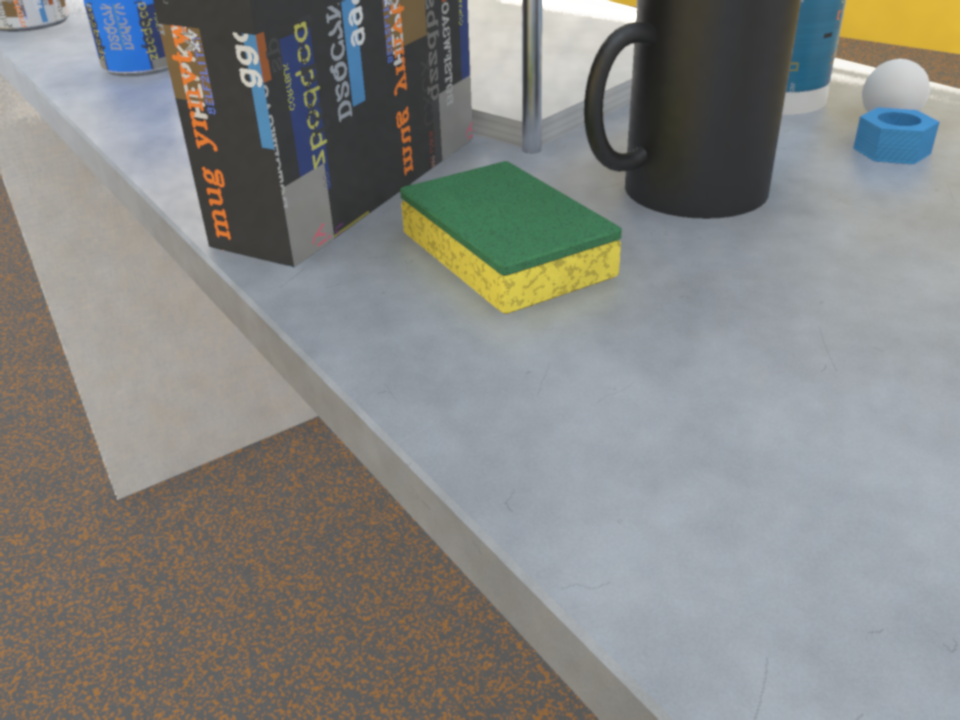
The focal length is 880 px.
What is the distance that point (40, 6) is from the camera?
2.795ft

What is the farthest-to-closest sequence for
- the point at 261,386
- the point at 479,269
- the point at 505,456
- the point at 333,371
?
1. the point at 261,386
2. the point at 479,269
3. the point at 333,371
4. the point at 505,456

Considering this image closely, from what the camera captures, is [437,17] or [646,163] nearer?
[646,163]

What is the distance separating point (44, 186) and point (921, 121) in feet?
3.277

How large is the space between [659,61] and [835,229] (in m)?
0.126

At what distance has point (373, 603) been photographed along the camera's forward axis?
1192 mm

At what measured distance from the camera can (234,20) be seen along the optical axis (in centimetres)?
37.7

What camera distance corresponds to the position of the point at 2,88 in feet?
3.388

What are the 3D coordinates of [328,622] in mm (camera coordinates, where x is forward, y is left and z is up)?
(1168, 200, -347)

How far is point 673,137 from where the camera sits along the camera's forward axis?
453mm

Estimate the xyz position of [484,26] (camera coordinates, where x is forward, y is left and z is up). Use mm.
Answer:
(753, -4, 284)

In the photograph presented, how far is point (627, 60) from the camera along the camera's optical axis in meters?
0.658

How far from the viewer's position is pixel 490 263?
15.33 inches

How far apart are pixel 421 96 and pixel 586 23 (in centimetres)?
30.4

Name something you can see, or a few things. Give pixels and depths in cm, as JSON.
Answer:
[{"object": "sponge", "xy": [511, 235], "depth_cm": 40.4}, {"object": "nut", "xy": [896, 135], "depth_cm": 51.7}]

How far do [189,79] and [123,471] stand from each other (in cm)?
108.2

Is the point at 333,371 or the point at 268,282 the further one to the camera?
the point at 268,282

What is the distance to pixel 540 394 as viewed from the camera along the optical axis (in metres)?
0.347
